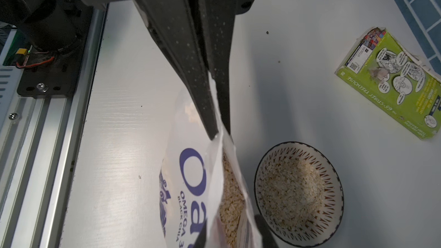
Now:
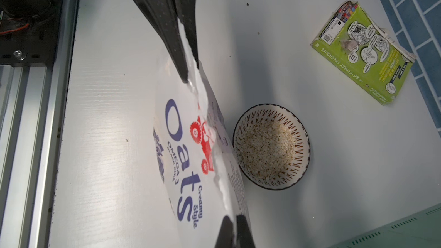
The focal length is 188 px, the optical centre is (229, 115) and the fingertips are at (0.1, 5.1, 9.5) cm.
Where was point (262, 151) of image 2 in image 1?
[286, 196]
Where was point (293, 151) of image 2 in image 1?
[323, 196]
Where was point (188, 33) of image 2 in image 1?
[219, 89]
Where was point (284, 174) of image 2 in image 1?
[313, 224]
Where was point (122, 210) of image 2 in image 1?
out of view
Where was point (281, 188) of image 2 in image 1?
[310, 244]
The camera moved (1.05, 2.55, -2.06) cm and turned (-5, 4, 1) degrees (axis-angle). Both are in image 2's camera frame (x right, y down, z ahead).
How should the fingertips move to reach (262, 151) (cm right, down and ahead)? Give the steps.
Same point in image 1: (286, 196)
Lens distortion: small, but non-square pixels can throw off triangulation
Estimated depth ≈ 29.0 cm
Right of the camera ≈ 5.0 cm
Down from the camera ≈ 5.1 cm
Offset = (right, down, depth) - fingertips = (5.0, 5.1, 29.0) - (0.1, 5.1, 9.5) = (4.9, 0.0, 19.5) cm
Between the fingers? no
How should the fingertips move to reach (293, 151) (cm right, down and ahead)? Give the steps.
Same point in image 1: (323, 196)
Lens distortion: small, but non-square pixels can throw off triangulation
Estimated depth ≈ 30.1 cm
Right of the camera ≈ 10.3 cm
Down from the camera ≈ 5.3 cm
Offset = (right, down, depth) - fingertips = (10.3, 5.3, 30.1) - (0.1, 5.1, 9.5) = (10.2, 0.2, 20.6) cm
Between the fingers? no
